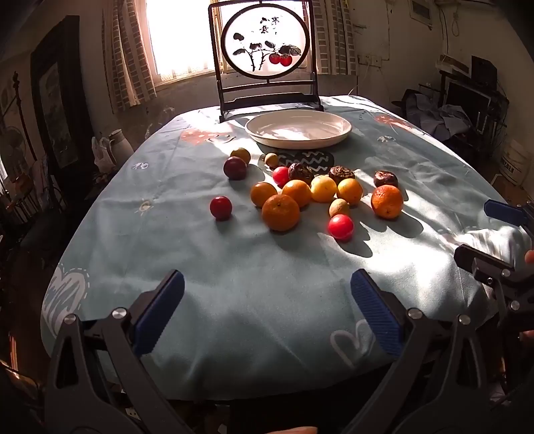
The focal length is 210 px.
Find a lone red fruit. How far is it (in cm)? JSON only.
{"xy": [220, 207], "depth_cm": 26.2}
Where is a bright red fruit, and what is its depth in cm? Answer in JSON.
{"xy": [340, 227], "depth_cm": 21.9}
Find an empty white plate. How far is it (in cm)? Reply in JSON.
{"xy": [298, 129], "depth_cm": 49.8}
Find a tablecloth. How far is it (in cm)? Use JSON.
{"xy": [207, 267], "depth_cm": 21.5}
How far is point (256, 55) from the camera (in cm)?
55.7
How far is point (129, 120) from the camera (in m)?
1.13
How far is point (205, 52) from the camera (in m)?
0.96
